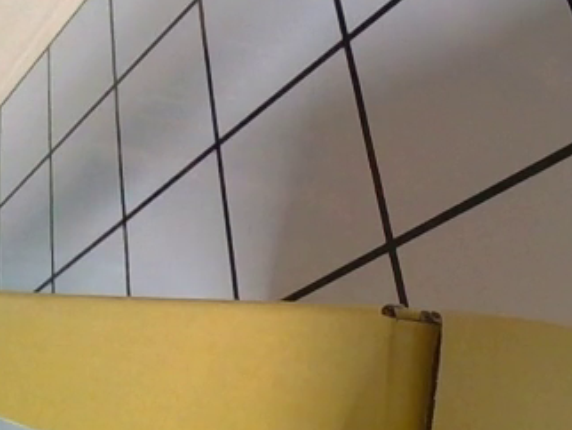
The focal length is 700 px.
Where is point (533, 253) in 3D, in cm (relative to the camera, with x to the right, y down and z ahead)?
(8.2, 1.3, 22.3)

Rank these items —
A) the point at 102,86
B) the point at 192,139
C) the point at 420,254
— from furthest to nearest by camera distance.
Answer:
the point at 102,86
the point at 192,139
the point at 420,254

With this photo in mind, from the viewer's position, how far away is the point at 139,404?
0.141 meters

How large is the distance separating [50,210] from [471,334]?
483 millimetres

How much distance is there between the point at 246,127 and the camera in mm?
364

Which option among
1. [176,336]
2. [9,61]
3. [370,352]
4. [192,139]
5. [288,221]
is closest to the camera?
[370,352]

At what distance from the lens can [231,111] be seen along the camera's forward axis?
1.235 feet

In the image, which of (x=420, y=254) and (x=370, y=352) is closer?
(x=370, y=352)

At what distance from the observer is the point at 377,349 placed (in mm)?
95

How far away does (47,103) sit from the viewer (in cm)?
57.8

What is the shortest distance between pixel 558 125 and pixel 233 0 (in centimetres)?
22.4

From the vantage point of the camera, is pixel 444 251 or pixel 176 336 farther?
pixel 444 251

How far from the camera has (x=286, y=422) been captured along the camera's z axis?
10.7 cm

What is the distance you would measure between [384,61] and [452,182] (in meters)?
0.068

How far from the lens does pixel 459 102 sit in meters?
0.258

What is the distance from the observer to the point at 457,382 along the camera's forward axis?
93 millimetres

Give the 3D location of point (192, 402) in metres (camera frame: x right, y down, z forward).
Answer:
(-0.016, 0.033, 0.128)

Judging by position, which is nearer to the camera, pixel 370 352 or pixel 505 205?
pixel 370 352

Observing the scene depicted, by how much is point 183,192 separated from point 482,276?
206 millimetres

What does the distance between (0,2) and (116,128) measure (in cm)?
15.7

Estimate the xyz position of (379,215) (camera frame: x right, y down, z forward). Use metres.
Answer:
(0.038, 0.000, 0.280)

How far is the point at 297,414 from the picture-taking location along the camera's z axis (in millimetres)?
105

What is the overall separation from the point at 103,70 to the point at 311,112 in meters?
0.234
